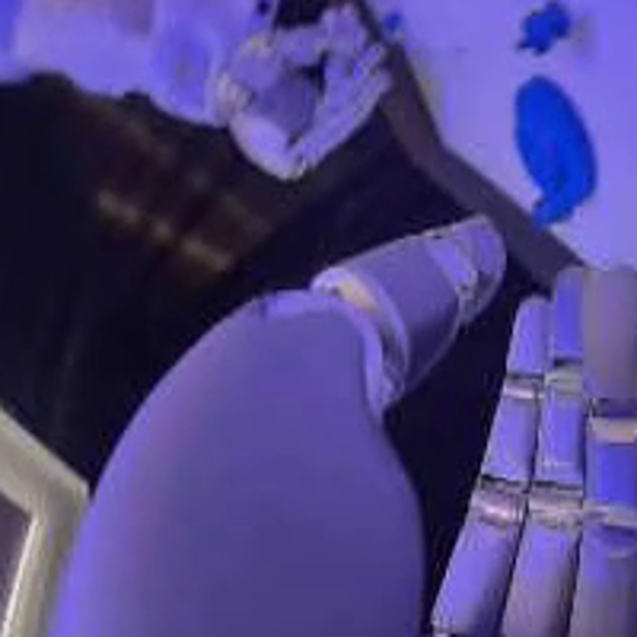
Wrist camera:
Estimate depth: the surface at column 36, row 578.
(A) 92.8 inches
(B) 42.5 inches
B

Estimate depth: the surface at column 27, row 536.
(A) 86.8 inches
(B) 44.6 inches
B

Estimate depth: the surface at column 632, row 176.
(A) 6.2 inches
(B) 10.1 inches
A

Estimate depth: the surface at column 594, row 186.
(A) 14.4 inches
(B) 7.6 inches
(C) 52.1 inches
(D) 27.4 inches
B

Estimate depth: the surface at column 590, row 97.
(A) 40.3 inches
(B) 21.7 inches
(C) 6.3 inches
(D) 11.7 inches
C

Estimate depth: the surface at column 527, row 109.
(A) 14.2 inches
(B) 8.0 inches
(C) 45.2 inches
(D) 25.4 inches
B

